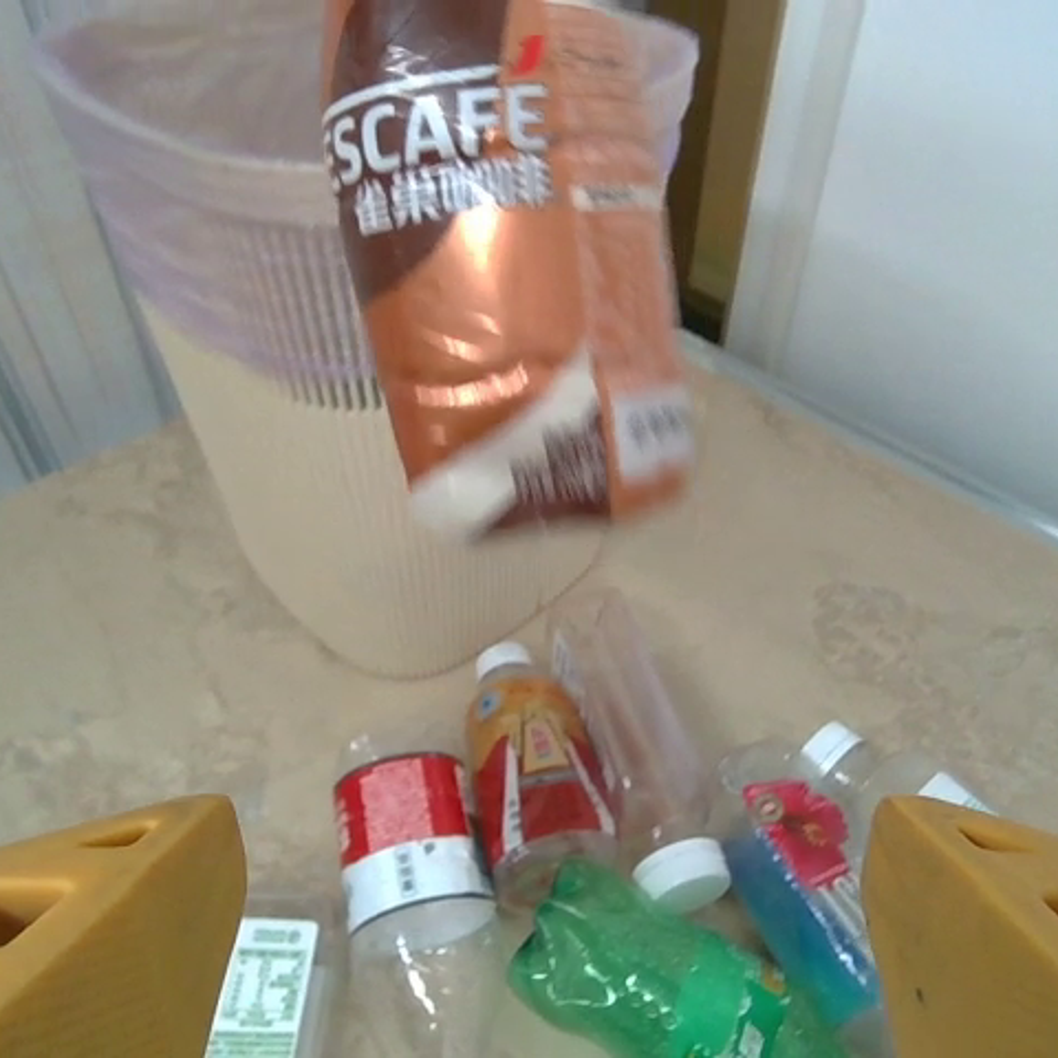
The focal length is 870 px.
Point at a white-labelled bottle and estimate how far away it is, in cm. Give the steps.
Location: (424, 924)
Opposite edges: (349, 902), (489, 891)
Apparent size = √((489 − 349)² + (902 − 891)²) = 140 px
Real size ≈ 5.7 cm
Depth = focal length × real size ÷ apparent size = 870 × 5.7 ÷ 140 = 35.4 cm
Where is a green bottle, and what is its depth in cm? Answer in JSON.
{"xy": [620, 970], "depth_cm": 33.1}
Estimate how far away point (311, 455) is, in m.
0.38
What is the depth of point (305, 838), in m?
0.43
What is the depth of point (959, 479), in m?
0.66
